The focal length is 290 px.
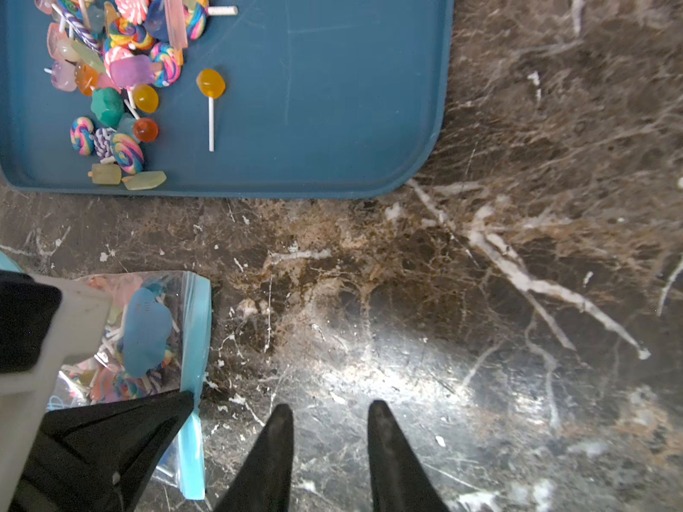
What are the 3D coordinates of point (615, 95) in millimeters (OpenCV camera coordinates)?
(110, -60, 119)

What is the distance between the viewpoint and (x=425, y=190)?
0.145m

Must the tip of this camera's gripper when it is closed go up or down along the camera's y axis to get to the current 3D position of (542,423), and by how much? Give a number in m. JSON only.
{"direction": "down", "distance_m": 0.021}

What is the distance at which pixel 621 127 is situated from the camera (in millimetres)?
120

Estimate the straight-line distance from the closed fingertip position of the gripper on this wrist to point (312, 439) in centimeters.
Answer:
9.7

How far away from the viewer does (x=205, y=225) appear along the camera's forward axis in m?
0.191

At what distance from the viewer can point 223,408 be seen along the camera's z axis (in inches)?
7.72

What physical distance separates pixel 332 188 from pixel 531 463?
0.512ft

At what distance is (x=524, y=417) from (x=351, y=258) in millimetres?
107

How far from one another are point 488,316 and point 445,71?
0.105 meters

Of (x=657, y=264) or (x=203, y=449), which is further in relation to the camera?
(x=203, y=449)

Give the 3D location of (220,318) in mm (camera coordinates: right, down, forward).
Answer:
(-82, 39, 192)

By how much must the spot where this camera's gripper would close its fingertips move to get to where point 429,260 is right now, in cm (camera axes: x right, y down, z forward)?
(4.8, -4.8, 5.1)

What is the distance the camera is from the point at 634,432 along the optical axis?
12.5cm

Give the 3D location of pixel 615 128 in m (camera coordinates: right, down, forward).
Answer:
(0.110, -0.048, 0.120)

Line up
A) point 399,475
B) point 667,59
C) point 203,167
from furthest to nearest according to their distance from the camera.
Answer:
point 203,167
point 667,59
point 399,475

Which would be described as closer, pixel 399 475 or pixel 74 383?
pixel 399 475

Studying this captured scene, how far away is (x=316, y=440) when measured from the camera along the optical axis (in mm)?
174

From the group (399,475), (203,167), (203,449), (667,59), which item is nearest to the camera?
(399,475)

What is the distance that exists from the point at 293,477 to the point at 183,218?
0.576 ft

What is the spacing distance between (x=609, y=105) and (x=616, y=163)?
2.2 cm

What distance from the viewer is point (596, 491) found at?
0.430 feet

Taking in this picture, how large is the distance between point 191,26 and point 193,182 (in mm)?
86

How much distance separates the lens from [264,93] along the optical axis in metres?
0.164

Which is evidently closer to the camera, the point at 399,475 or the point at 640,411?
the point at 399,475

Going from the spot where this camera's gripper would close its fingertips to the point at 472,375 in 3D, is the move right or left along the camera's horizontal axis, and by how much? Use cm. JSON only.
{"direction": "right", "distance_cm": 6.7}

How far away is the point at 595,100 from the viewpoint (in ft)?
0.399
